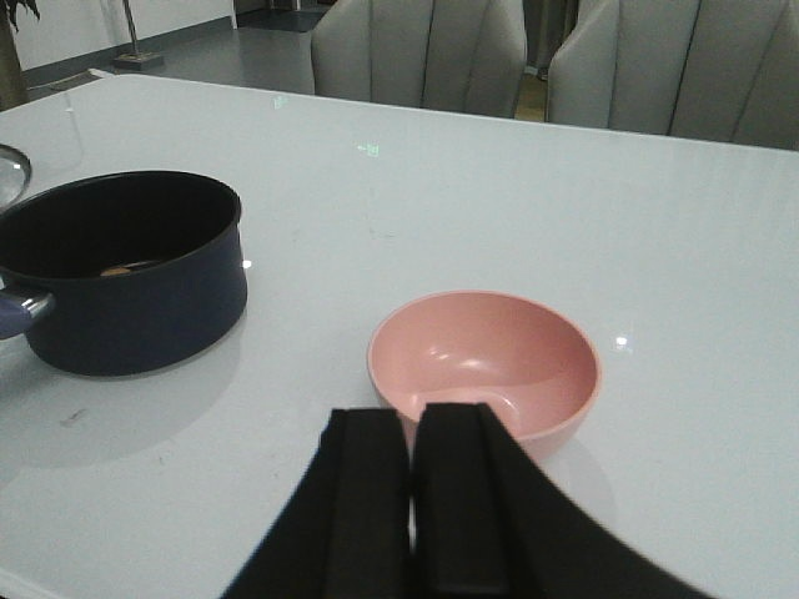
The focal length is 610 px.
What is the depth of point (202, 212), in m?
0.517
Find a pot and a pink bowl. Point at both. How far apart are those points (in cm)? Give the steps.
Pot: pixel (170, 292), depth ≈ 39.7 cm
Pink bowl: pixel (497, 350), depth ≈ 41.2 cm
Offset across the image ≈ 21.7 cm
Depth offset = 41.2 - 39.7 = 1.5 cm
Distance = sqrt(offset across the image^2 + depth offset^2) = sqrt(21.7^2 + 1.5^2) = 21.8 cm
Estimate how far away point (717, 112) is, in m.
1.118
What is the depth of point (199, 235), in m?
0.532
